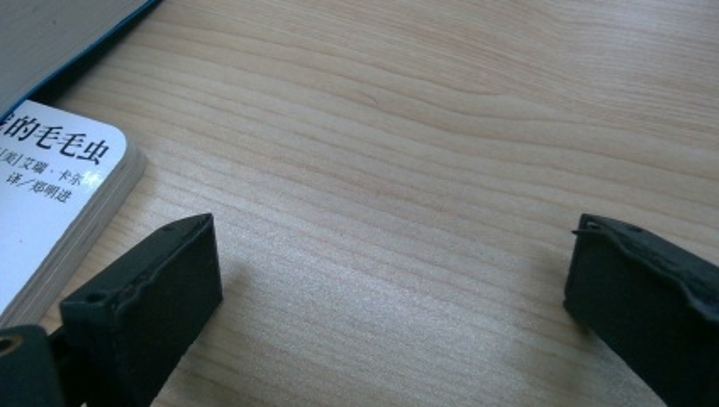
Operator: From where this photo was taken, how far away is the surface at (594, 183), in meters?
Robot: approx. 0.11 m
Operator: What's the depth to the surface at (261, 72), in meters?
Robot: approx. 0.13 m
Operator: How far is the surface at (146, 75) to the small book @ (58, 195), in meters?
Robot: approx. 0.06 m
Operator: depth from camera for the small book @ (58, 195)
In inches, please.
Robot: approx. 4 in
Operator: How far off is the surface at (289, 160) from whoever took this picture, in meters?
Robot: approx. 0.12 m
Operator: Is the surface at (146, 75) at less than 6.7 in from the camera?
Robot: yes
